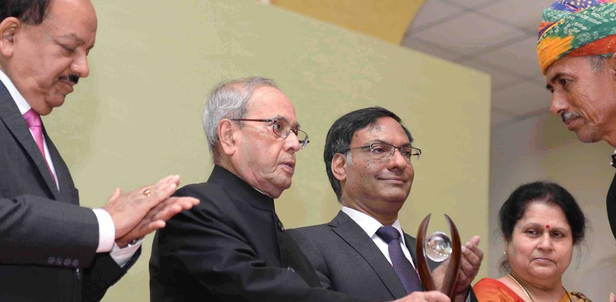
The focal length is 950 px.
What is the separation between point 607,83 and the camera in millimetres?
2846

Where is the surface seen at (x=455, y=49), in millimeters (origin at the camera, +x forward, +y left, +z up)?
(8785, -1358, 932)

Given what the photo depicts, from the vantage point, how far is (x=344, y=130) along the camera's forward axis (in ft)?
12.5

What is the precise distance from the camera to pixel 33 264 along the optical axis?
2.15 metres

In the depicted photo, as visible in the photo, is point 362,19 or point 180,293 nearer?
point 180,293

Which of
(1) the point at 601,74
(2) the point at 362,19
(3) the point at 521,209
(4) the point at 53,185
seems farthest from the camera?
(2) the point at 362,19

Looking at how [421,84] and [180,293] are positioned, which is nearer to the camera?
[180,293]

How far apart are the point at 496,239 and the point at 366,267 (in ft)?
7.28

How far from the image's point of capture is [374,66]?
5381 mm

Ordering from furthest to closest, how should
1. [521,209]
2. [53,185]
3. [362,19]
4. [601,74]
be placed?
[362,19]
[521,209]
[601,74]
[53,185]

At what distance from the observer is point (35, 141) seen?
2.31 m

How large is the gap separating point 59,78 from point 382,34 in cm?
389

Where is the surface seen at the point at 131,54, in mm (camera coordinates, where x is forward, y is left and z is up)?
(4327, 794, 436)

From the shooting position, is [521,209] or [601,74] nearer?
[601,74]

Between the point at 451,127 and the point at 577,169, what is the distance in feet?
16.5

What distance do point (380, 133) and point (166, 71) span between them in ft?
3.97

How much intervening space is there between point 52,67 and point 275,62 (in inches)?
97.8

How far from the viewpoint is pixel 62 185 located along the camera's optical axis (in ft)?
7.79

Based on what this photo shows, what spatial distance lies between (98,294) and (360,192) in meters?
1.31

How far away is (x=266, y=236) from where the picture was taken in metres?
2.81

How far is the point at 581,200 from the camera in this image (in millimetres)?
10206

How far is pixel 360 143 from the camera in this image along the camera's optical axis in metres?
3.71

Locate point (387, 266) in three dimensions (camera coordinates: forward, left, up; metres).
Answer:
(3.24, -0.27, -0.39)
